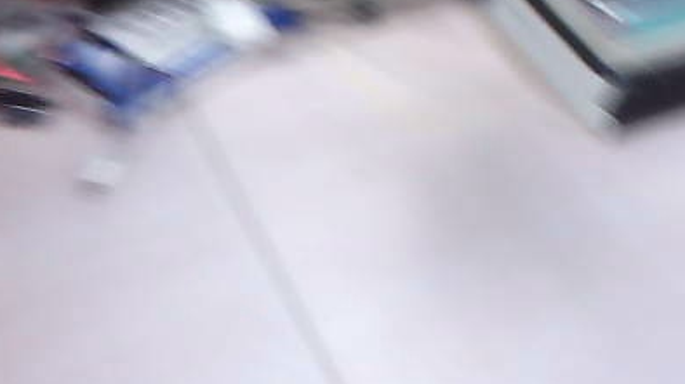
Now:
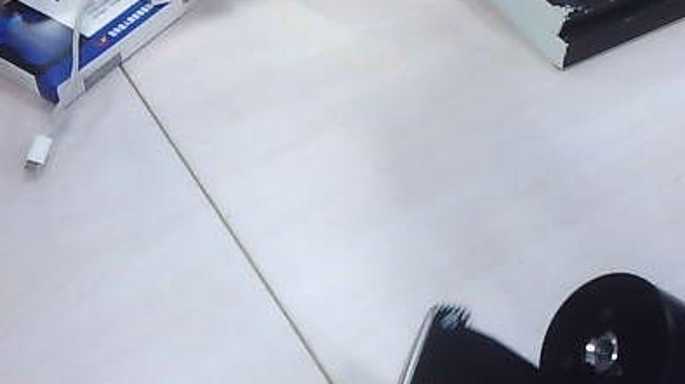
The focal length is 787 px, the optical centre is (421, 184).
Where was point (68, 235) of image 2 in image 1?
[119, 253]
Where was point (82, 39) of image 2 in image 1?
[151, 71]
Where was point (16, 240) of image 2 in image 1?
[69, 254]
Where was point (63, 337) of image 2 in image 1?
[104, 351]
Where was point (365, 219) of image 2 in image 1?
[404, 266]
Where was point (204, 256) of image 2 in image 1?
[246, 286]
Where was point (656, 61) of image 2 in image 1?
out of view
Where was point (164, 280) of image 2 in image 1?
[206, 305]
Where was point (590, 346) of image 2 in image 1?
moved
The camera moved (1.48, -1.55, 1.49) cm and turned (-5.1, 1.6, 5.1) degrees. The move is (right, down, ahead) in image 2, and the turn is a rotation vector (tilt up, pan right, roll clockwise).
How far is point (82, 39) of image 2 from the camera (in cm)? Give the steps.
Same point in image 1: (151, 71)
Lens distortion: small
Without the rotation = (151, 71) rotated by (5.1, -1.6, -5.1) degrees = (109, 23)
Parallax in x = 109 - 82 = 27 px
Pixels from centre = 109 - 421 = -312 px
Depth = (focal length × move right - pixels from centre × move ahead) / parallax = (787 × 1.48 - (-312) × 1.49) / 27 = (1164.76 - (-464.88)) / 27 = 1629.64 / 27 = 60.4 cm
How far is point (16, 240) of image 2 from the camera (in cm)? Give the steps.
Same point in image 1: (69, 254)
Lens distortion: small
Without the rotation = (69, 254) rotated by (5.1, -1.6, -5.1) degrees = (49, 216)
Parallax in x = 49 - 16 = 33 px
Pixels from centre = 49 - 421 = -372 px
Depth = (focal length × move right - pixels from centre × move ahead) / parallax = (787 × 1.48 - (-372) × 1.49) / 33 = (1164.76 - (-554.28)) / 33 = 1719.04 / 33 = 52.1 cm
